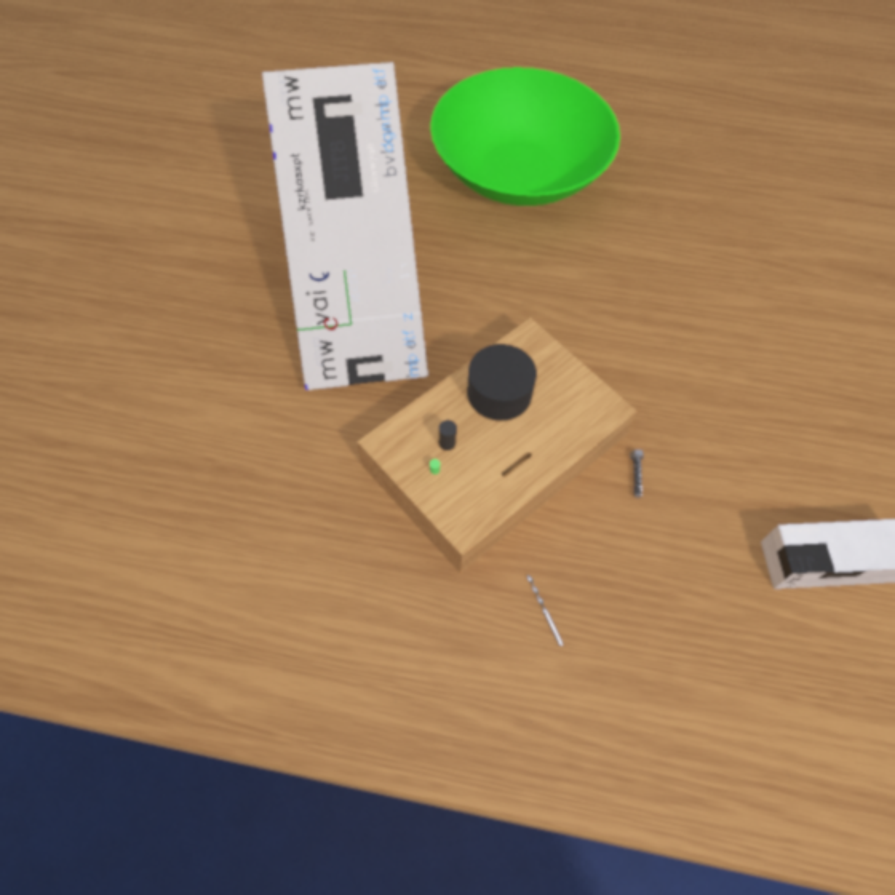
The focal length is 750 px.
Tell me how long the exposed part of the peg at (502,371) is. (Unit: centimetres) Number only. 2.7
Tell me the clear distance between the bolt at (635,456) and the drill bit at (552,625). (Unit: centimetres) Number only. 9.9
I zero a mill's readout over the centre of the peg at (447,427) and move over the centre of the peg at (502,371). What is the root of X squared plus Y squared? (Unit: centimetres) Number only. 5.7
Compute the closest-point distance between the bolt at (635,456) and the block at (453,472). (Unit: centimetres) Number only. 1.3
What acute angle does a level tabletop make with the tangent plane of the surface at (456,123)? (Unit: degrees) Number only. 53
